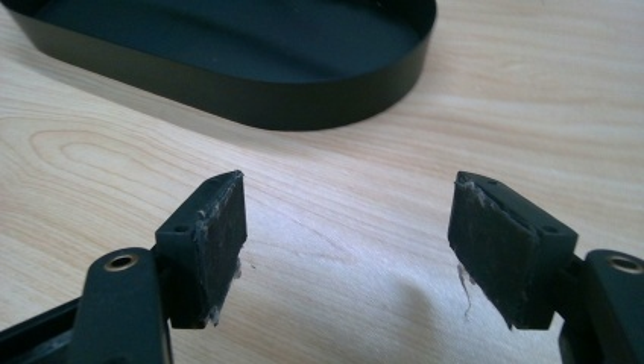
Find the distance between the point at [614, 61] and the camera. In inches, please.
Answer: Its depth is about 7.9 in.
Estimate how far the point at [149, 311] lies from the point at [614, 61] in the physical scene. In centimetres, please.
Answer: About 27.1 cm apart.
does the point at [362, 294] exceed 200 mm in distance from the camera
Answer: No.
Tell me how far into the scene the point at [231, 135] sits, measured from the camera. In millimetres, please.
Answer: 166 mm from the camera.
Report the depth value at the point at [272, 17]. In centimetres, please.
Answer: Somewhere near 23.7 cm.
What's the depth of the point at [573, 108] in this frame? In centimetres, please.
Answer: I'd estimate 17.5 cm.
